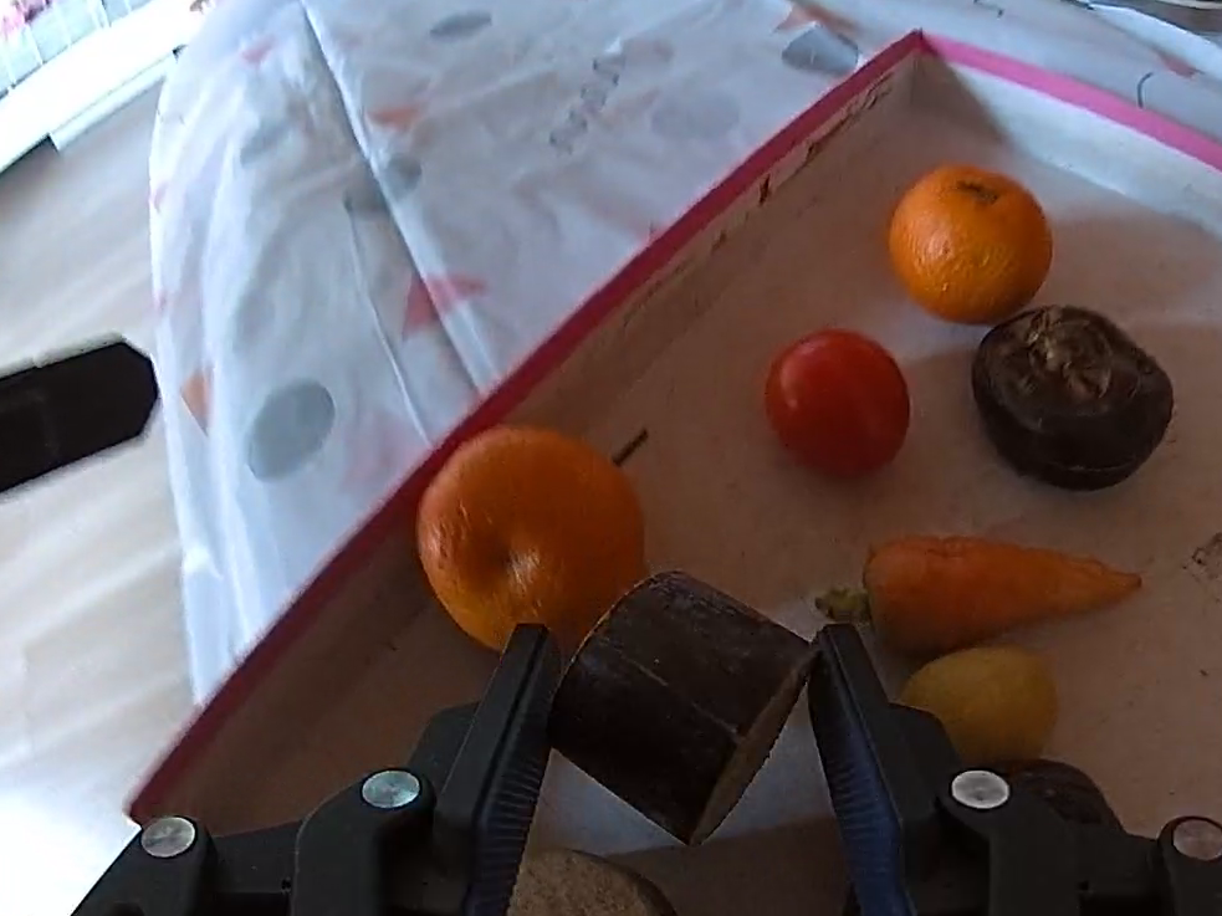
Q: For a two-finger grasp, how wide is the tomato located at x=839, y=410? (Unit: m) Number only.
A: 0.027
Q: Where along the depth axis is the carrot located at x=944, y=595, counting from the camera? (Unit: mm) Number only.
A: 122
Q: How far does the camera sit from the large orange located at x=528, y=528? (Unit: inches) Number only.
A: 4.8
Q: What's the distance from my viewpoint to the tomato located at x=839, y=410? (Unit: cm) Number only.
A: 14.4
